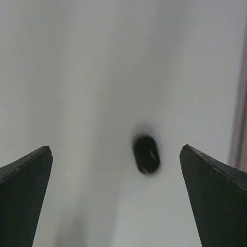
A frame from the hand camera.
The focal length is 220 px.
What's the forward offset of the black case at (147, 154) from the fingertips along the tool axis? 104 millimetres
Could you tell me how far to the left or right the black case at (147, 154) is from the fingers? 48 millimetres right
